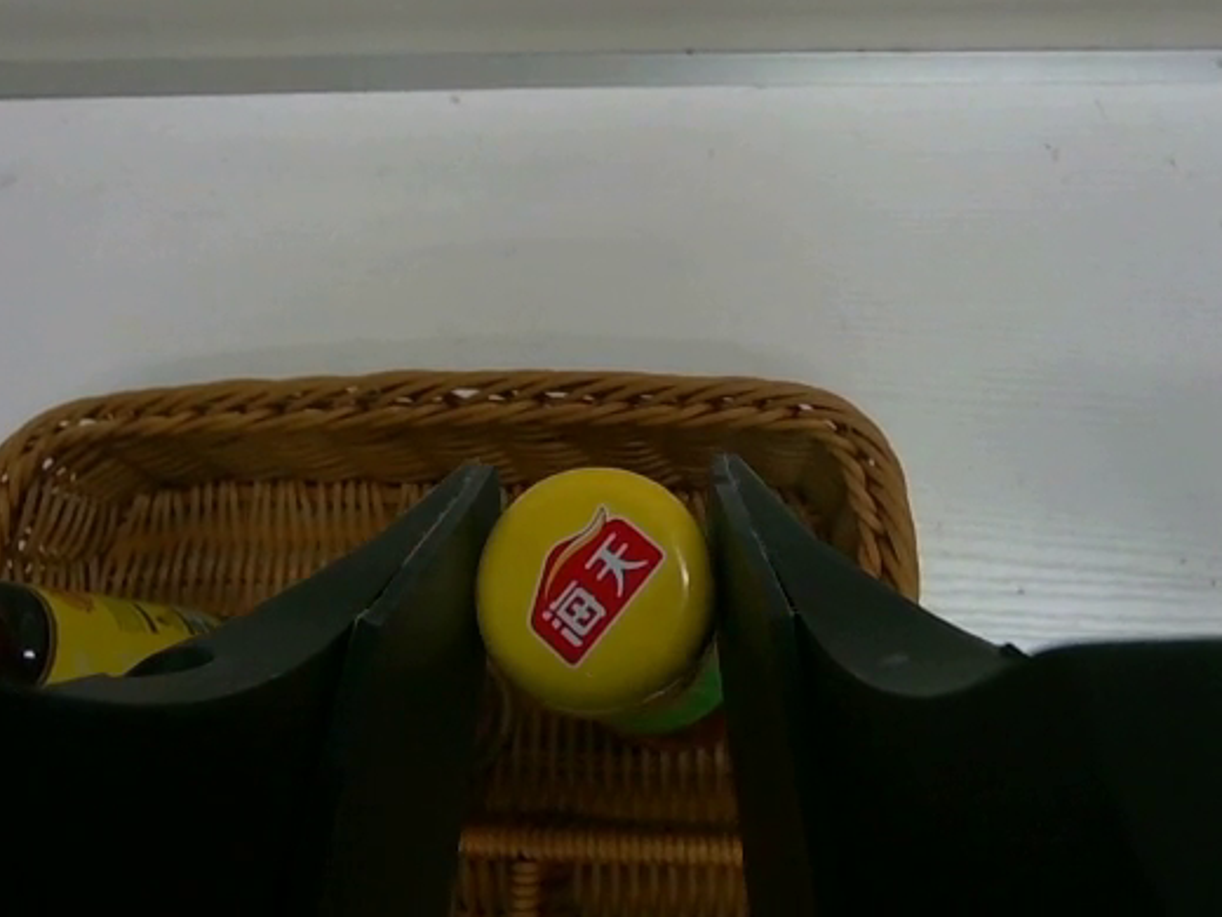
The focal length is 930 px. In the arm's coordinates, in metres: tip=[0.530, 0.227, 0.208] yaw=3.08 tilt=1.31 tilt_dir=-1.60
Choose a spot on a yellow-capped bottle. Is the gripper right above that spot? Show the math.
Yellow-capped bottle: at (595, 577)
Where the gripper would land: (691, 644)
Gap right in the picture: about 0.004 m
Gap up in the picture: about -0.022 m, ignoring height (the point only appears above the landing spot because of the viewpoint)
Picture right, in the arm's axes = (cos(yaw), sin(yaw)) = (cos(3.08), sin(3.08)) = (-0.998, 0.062)
Picture up, in the arm's axes = (-sin(yaw), cos(yaw)) = (-0.062, -0.998)
Move = gap right * picture right + gap up * picture up = 0.004 * (-0.998, 0.062) + (-0.022) * (-0.062, -0.998) = (-0.003, 0.022) m
Target = tip + move = (0.530, 0.227) + (-0.003, 0.022) = (0.527, 0.249) m
Length of the move = sqrt((-0.003)^2 + 0.022^2) = 0.022 m
Lined up (within 0.02 m)? 0.022 >= 0.02, so no
